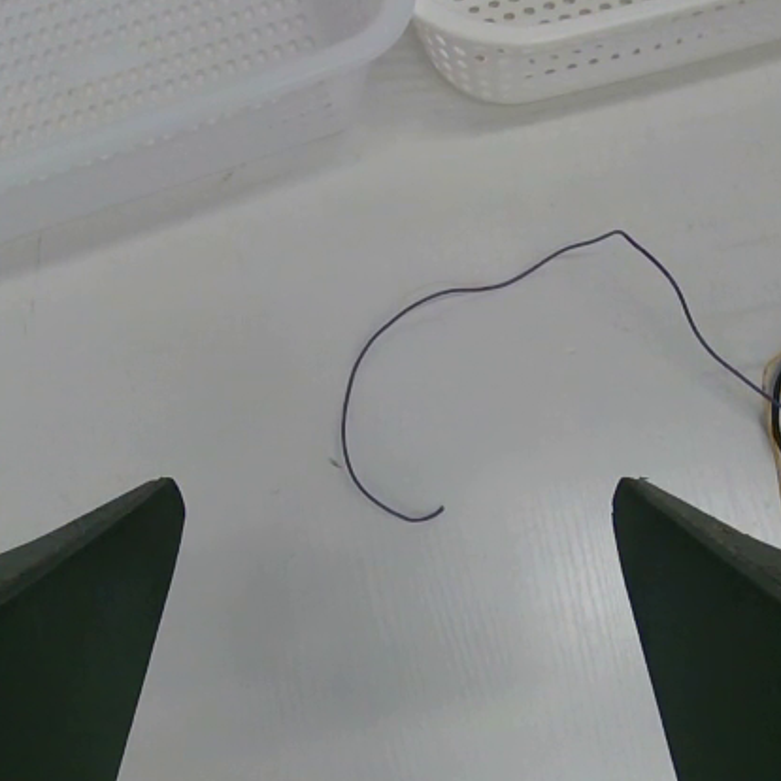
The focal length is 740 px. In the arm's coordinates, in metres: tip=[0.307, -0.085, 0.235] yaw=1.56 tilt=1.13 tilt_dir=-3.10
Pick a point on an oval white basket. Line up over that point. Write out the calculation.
Oval white basket: pixel (500, 49)
Spot straight below the gripper: (446, 555)
Offset right in the picture ≈ 0.032 m
Offset up in the picture ≈ 0.222 m
Picture right, in the arm's axes = (cos(yaw), sin(yaw)) = (cos(1.56), sin(1.56)) = (0.011, 1.000)
Picture up, in the arm's axes = (-sin(yaw), cos(yaw)) = (-1.000, 0.011)
Move = offset right × picture right + offset up × picture up = 0.032 × (0.011, 1.000) + 0.222 × (-1.000, 0.011) = (-0.222, 0.034) m
Goal = tip + move = (0.307, -0.085) + (-0.222, 0.034) = (0.085, -0.051) m
Length of the move = √((-0.222)² + 0.034²) = 0.225 m
Already lined up (within 0.02 m)? 0.225 ≥ 0.02, so no
